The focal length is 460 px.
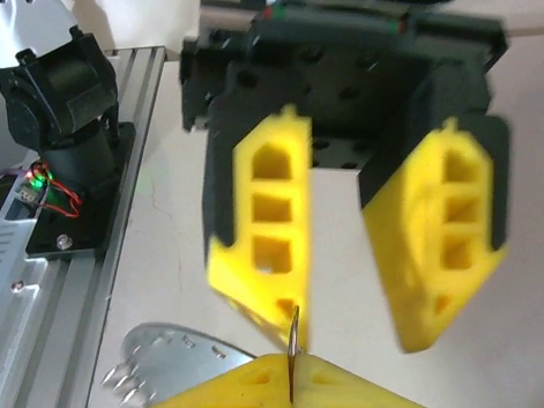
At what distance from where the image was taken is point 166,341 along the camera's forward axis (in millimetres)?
332

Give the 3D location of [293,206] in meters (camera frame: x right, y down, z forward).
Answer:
(0.006, 0.001, 0.118)

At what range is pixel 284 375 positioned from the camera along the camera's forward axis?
80 millimetres

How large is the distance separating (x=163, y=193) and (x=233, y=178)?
1.166 feet

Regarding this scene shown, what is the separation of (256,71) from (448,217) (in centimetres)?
7.0

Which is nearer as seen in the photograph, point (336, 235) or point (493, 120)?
point (493, 120)

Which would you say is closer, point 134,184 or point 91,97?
point 91,97

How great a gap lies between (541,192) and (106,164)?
417mm

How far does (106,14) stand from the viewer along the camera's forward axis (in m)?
0.66

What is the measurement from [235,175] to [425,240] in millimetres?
56

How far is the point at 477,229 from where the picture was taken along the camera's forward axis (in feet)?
0.41

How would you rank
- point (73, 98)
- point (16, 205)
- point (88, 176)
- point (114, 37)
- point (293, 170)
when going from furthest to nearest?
point (114, 37)
point (16, 205)
point (88, 176)
point (73, 98)
point (293, 170)

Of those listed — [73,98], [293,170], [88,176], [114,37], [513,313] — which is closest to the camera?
[293,170]

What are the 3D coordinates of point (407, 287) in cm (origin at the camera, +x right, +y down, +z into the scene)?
(4.1, 2.5, 13.4)

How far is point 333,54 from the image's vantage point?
0.13 meters

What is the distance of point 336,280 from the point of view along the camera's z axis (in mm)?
367

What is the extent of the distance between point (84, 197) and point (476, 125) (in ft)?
1.26

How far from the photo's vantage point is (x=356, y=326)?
33.5 centimetres

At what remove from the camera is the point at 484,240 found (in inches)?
4.99

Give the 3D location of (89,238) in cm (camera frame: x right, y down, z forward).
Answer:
(-16.0, 3.1, 40.2)

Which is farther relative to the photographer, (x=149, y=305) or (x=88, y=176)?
(x=88, y=176)

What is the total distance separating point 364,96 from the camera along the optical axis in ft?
0.47

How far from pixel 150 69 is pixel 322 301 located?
451mm
